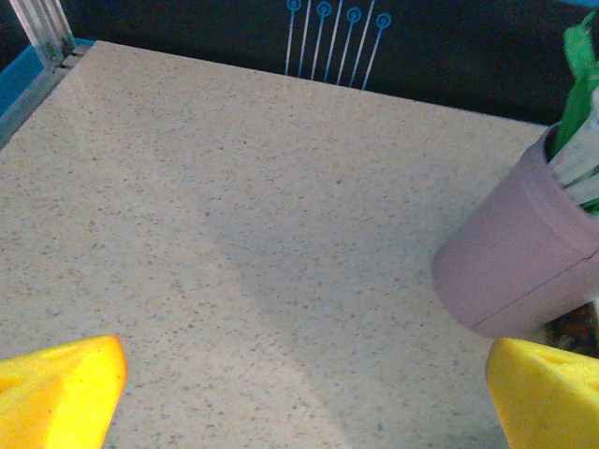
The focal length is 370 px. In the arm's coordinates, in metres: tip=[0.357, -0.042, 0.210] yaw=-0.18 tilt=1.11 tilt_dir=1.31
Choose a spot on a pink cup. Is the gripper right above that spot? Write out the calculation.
Pink cup: pixel (518, 267)
Going straight down, the gripper lands at: (261, 438)
Error right in the picture ≈ 0.162 m
Error up in the picture ≈ 0.094 m
Picture right, in the arm's axes = (cos(yaw), sin(yaw)) = (cos(-0.18), sin(-0.18)) = (0.984, -0.179)
Picture up, in the arm's axes = (-sin(yaw), cos(yaw)) = (0.179, 0.984)
Move = error right * picture right + error up * picture up = 0.162 * (0.984, -0.179) + 0.094 * (0.179, 0.984) = (0.176, 0.063) m
Goal = tip + move = (0.357, -0.042) + (0.176, 0.063) = (0.533, 0.021) m
Length of the move = sqrt(0.176^2 + 0.063^2) = 0.187 m
Lined up (within 0.02 m)? 0.187 >= 0.02, so no
